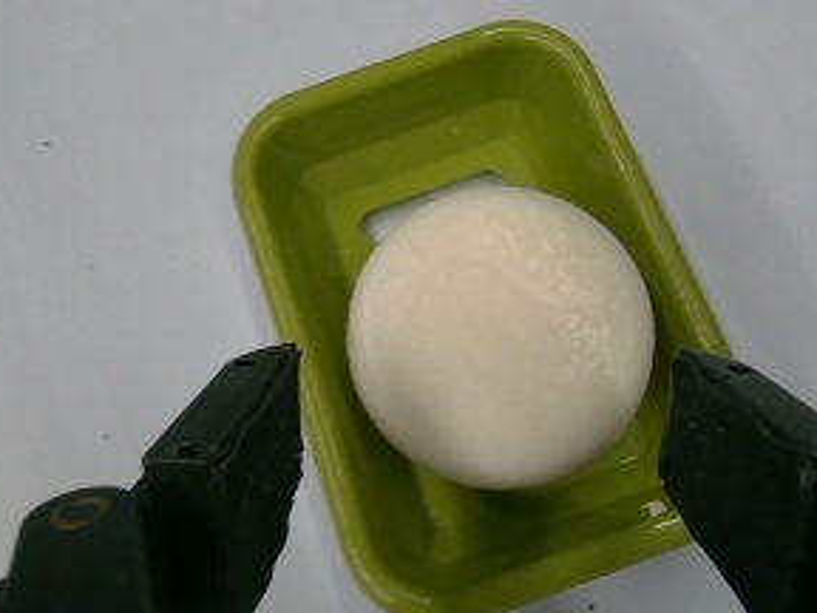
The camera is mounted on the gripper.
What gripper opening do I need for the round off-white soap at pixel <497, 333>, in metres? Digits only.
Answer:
0.062
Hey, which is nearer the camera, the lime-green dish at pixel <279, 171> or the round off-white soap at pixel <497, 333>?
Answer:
round off-white soap
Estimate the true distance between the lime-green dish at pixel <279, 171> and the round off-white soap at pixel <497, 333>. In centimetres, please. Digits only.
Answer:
7.4
